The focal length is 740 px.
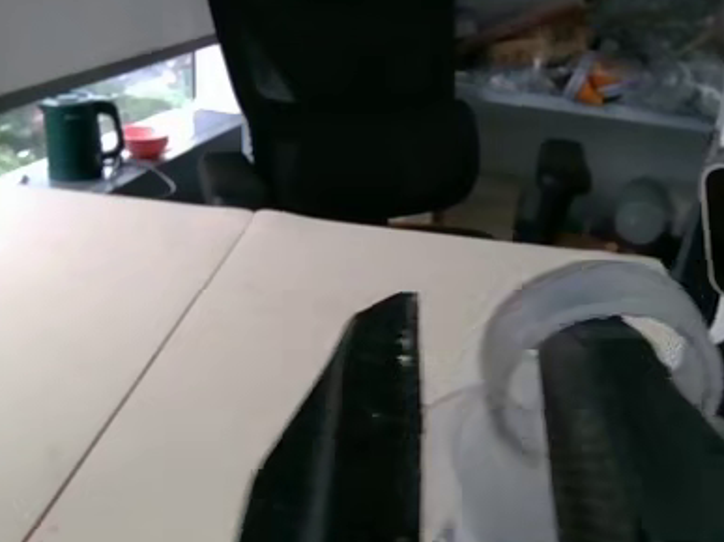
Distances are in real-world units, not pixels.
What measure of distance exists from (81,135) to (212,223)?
2.787ft

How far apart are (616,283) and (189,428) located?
34.9 cm

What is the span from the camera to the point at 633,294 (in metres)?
0.109

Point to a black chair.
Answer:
(348, 57)

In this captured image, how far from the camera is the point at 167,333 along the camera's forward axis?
0.498 metres

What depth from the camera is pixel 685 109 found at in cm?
143.4

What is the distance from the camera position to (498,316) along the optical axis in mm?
99

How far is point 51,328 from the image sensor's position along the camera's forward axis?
1.616 feet

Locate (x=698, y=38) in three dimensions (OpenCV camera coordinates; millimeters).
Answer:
(694, -482, 1470)

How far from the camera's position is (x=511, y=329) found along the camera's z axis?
9.7cm

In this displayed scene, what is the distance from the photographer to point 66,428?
0.411 metres

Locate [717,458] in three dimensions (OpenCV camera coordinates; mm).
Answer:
(33, 18, 67)

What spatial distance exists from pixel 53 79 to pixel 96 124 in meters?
0.252

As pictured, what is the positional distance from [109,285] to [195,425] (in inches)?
6.70

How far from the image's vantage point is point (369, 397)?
0.075m
